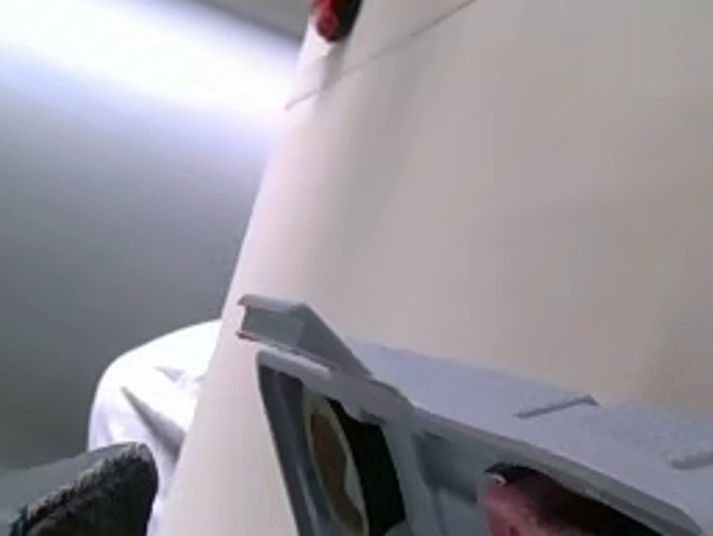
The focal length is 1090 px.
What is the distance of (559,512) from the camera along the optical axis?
0.110 m

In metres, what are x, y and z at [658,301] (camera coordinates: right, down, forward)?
(0.068, 0.008, 0.244)

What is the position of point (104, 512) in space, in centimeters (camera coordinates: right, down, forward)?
(-2.0, 1.9, 8.6)

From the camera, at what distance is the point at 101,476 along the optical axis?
3.51 inches

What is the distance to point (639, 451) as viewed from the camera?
3.70 inches

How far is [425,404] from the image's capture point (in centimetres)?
13.1

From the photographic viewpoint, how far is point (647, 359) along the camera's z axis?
0.240 metres

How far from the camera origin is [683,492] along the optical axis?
8.2 cm

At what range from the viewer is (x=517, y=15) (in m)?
0.399

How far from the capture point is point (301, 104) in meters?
0.730

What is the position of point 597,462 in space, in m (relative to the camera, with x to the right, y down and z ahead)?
(0.021, 0.017, 0.094)

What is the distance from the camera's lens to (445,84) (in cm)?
45.4
